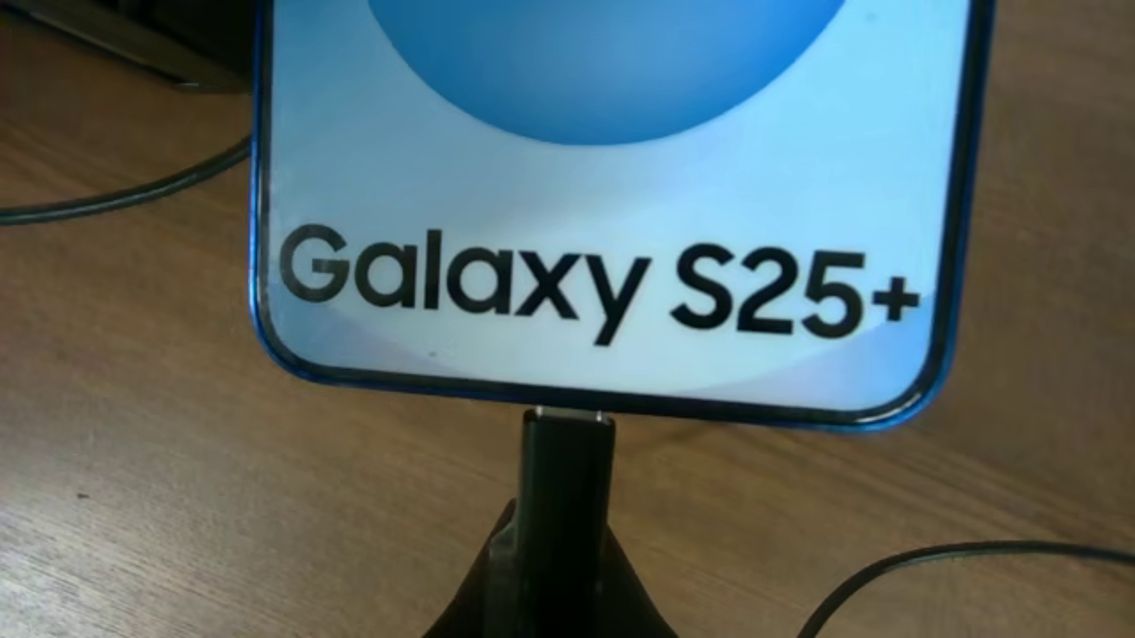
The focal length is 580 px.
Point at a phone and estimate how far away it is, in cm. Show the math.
Position in the image: (612, 201)
Opposite edges: (252, 215), (967, 215)
Apparent size = 967 - 252 = 715 px
Actual size ≈ 7.5 cm
Distance = focal length × actual size / apparent size = 580 × 7.5 / 715 = 6.1 cm
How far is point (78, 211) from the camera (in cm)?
35.5
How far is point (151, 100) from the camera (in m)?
0.378
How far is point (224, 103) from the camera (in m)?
0.375
